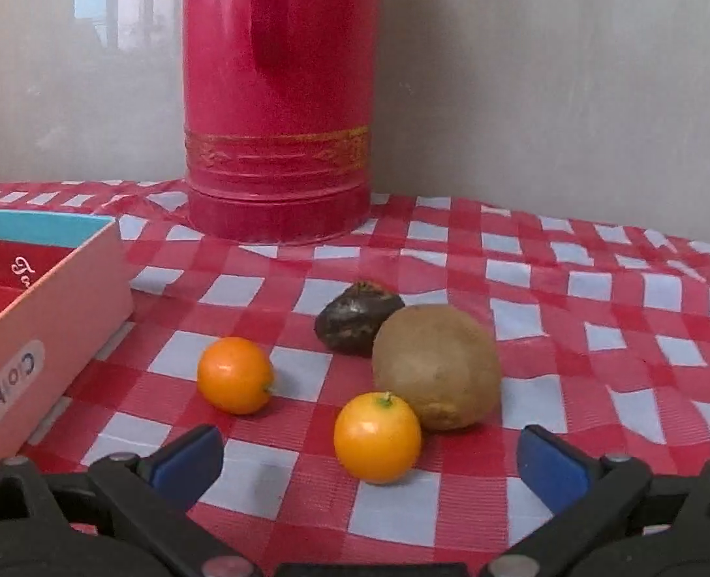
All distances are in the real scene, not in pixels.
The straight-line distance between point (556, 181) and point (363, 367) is 305 millimetres.
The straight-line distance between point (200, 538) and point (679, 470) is 200 millimetres.
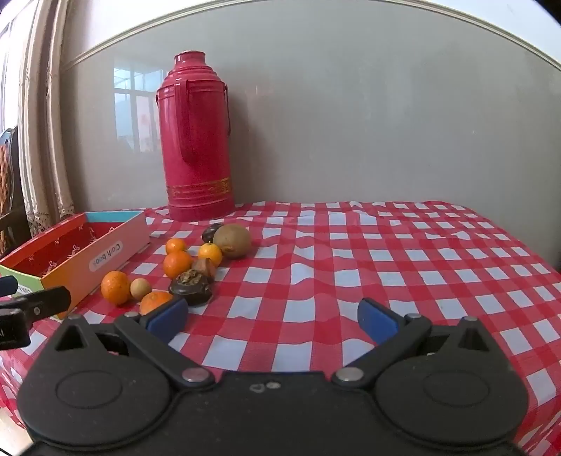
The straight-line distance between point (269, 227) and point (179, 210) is 198 millimetres.
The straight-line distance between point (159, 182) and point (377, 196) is 570 millimetres.
